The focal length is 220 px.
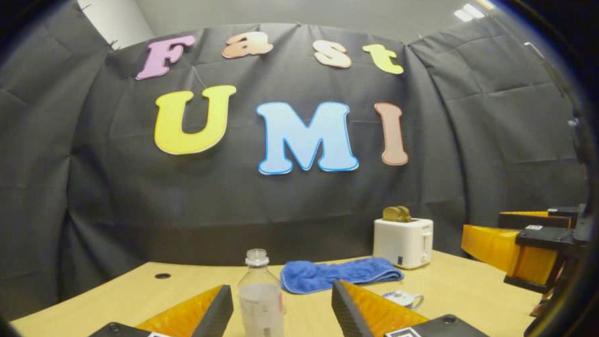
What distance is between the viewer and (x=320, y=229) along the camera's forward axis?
2.484 ft

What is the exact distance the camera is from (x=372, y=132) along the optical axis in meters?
0.86

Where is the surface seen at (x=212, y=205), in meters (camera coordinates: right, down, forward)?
(-0.314, 0.149, 0.720)

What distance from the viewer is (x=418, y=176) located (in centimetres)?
85.0

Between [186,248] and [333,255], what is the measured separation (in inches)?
22.57

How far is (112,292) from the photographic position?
1.046ft

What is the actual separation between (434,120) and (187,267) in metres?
1.36

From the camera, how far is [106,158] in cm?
67.4

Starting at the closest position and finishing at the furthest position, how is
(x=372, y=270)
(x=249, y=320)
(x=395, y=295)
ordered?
(x=249, y=320), (x=395, y=295), (x=372, y=270)

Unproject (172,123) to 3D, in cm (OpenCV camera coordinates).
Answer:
(-51.0, -22.8, 74.8)

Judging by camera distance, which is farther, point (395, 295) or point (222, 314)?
point (395, 295)

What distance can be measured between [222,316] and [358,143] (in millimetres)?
826

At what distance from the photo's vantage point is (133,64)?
2.535ft

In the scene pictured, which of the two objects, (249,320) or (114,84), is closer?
(249,320)

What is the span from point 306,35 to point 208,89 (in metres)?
0.60

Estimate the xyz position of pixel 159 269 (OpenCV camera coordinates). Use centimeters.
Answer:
(-51.3, 41.4, 57.8)

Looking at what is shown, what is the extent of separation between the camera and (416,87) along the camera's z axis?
94.3 cm

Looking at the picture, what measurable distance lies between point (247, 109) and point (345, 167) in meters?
0.46

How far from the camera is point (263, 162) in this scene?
30.29 inches

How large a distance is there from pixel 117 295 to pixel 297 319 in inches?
19.41

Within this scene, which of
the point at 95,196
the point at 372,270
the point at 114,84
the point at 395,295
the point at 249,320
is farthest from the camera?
the point at 114,84

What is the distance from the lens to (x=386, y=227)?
68.3cm

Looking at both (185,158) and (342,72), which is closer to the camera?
(185,158)
